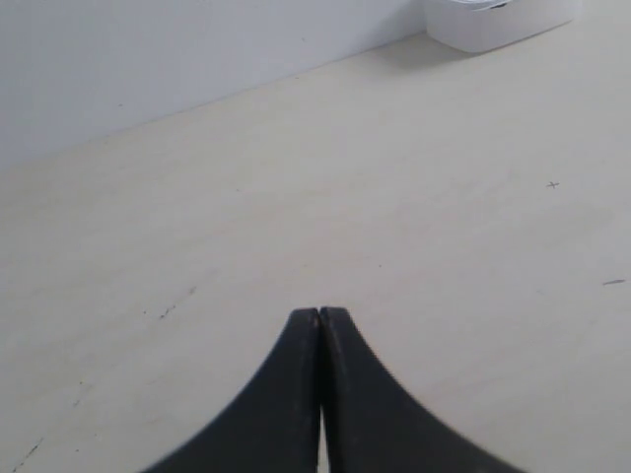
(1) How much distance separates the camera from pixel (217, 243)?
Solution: 16.3 inches
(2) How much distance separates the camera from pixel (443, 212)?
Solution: 15.4 inches
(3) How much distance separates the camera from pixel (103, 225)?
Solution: 18.6 inches
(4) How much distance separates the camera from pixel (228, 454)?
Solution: 2.4 inches
